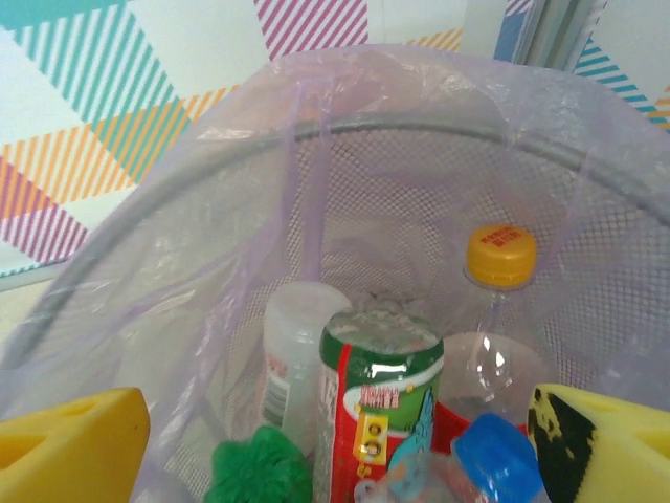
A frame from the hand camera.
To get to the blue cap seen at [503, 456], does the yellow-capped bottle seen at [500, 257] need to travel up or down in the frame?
down
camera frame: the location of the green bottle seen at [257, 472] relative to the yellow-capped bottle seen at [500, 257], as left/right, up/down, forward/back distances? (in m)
0.116 to the left, 0.124 down, 0.058 forward
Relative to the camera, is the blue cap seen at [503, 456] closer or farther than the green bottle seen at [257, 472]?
closer
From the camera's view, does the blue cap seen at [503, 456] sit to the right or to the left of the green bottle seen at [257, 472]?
right
